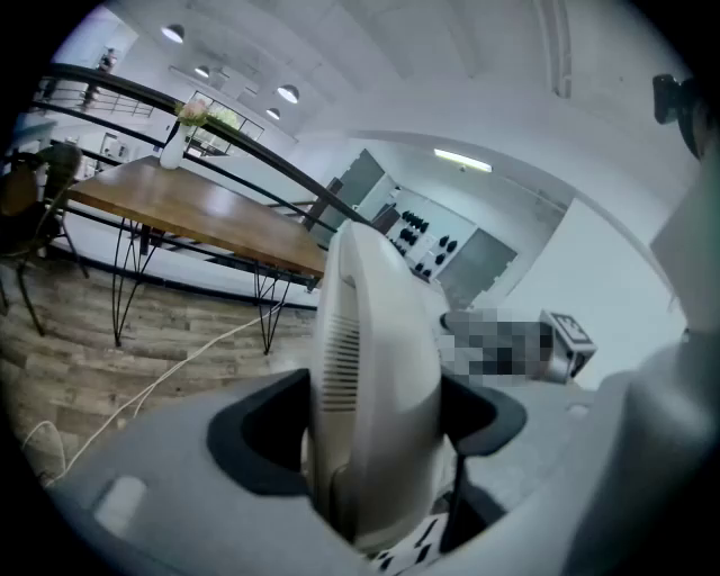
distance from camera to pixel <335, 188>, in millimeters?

approximately 3054 millimeters

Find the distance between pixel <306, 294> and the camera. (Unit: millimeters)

approximately 2392 millimeters

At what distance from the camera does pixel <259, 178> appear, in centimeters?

approximately 225.0 centimeters

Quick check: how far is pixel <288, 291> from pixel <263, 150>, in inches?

approximately 65.0 inches

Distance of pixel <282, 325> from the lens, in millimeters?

approximately 1795 millimeters

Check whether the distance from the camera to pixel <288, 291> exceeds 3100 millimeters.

no

